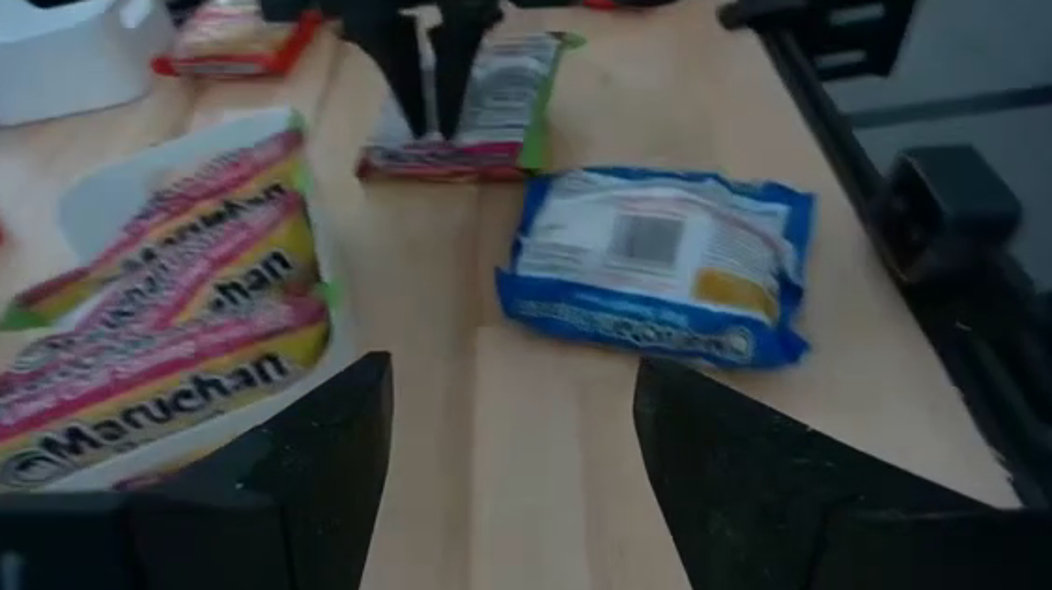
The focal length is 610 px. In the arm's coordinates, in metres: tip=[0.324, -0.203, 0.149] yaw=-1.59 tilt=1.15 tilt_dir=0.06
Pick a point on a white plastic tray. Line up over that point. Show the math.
White plastic tray: pixel (103, 198)
Spot straight below the gripper: below the picture
Gap right in the picture ≈ -0.206 m
Gap up in the picture ≈ 0.179 m
Picture right, in the arm's axes = (cos(yaw), sin(yaw)) = (cos(-1.59), sin(-1.59)) = (-0.019, -1.000)
Picture up, in the arm's axes = (-sin(yaw), cos(yaw)) = (1.000, -0.019)
Move = gap right · picture right + gap up · picture up = -0.206 · (-0.019, -1.000) + 0.179 · (1.000, -0.019) = (0.183, 0.203) m
New position = tip + move = (0.324, -0.203) + (0.183, 0.203) = (0.507, 0.000) m
Distance to move = √(0.183² + 0.203²) = 0.273 m
Lined up to begin with (within 0.02 m)? 0.273 ≥ 0.02, so no
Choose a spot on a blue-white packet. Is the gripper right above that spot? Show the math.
Blue-white packet: pixel (656, 271)
Spot straight below the gripper: below the picture
Gap right in the picture ≈ 0.056 m
Gap up in the picture ≈ 0.128 m
Picture right, in the arm's axes = (cos(yaw), sin(yaw)) = (cos(-1.59), sin(-1.59)) = (-0.019, -1.000)
Picture up, in the arm's axes = (-sin(yaw), cos(yaw)) = (1.000, -0.019)
Move = gap right · picture right + gap up · picture up = 0.056 · (-0.019, -1.000) + 0.128 · (1.000, -0.019) = (0.127, -0.058) m
New position = tip + move = (0.324, -0.203) + (0.127, -0.058) = (0.451, -0.261) m
Distance to move = √(0.127² + (-0.058)²) = 0.140 m
Lined up (within 0.02 m)? 0.140 ≥ 0.02, so no
